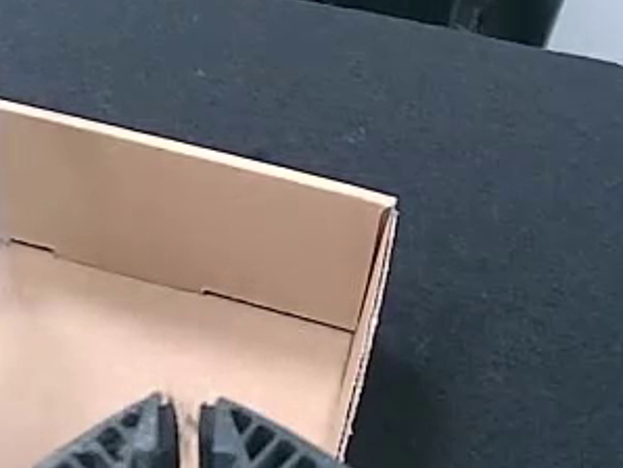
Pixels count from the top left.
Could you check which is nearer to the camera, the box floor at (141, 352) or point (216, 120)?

The box floor at (141, 352)

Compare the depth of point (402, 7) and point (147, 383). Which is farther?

Point (402, 7)

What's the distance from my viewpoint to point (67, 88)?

14.6 inches

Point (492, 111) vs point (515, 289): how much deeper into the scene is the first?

3.2 inches

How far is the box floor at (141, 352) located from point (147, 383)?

0.5 inches

